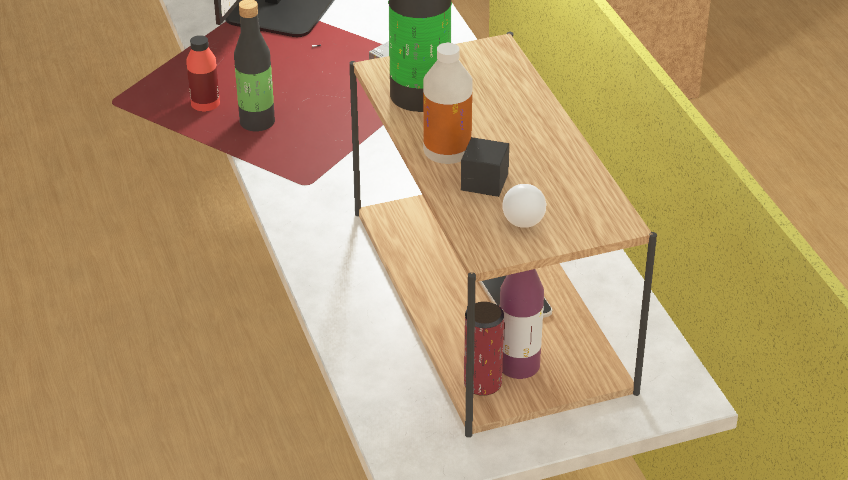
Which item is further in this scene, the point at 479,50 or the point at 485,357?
the point at 479,50

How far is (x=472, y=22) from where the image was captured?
453.1cm

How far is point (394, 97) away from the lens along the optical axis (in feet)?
7.89

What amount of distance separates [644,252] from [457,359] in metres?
0.72

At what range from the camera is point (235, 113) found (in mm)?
2893

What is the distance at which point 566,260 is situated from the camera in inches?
84.88

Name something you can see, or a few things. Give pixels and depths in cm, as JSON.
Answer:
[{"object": "bottle", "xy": [522, 323], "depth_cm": 229.7}]

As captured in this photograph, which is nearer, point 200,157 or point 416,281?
point 416,281

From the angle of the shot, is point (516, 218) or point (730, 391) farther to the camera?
point (730, 391)

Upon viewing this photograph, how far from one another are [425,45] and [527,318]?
15.82 inches

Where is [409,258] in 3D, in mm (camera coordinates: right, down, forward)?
(-22, 28, 2569)

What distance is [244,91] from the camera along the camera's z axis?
280.5 cm

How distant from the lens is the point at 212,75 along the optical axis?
2863 millimetres

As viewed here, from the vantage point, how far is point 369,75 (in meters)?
2.47

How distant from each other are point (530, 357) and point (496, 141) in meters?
0.31

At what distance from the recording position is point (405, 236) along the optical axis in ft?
8.56

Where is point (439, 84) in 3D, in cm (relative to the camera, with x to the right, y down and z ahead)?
(2.1, -20.6, 222.8)

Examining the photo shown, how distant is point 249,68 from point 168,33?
178.6cm
